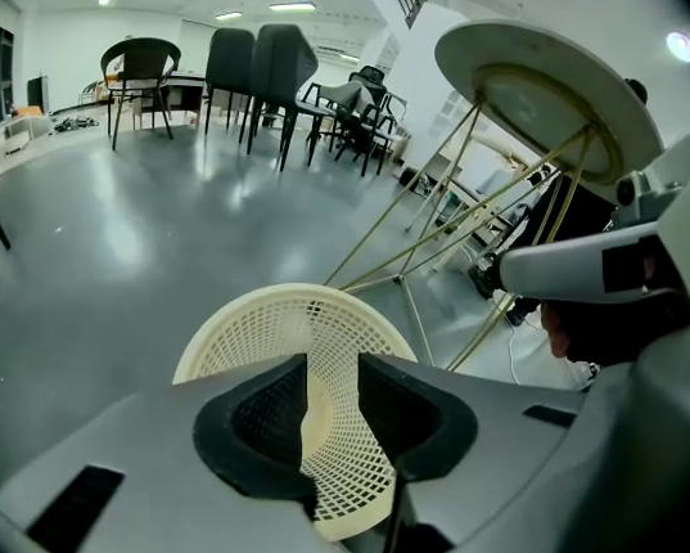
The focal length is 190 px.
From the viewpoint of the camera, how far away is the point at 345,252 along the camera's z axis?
82.2 centimetres

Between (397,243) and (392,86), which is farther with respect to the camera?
(392,86)

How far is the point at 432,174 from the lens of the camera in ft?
12.66

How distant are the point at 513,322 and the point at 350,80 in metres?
3.08

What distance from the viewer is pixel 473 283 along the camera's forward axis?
46.79 inches

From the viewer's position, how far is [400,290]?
2.669ft

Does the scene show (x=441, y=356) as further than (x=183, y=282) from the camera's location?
Yes

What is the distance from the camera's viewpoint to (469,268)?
127.8cm

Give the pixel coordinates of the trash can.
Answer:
[244,336]

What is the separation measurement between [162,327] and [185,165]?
0.98 m

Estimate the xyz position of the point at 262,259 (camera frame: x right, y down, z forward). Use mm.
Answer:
(-275, -56, 617)

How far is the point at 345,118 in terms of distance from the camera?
214.1 centimetres

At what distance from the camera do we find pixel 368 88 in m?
1.91

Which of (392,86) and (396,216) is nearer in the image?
(396,216)

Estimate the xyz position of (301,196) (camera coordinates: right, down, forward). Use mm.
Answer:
(-244, -450, 1015)

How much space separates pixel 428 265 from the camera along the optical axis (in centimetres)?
108.8

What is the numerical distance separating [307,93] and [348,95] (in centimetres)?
39.8

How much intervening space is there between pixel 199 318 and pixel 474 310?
1.21m
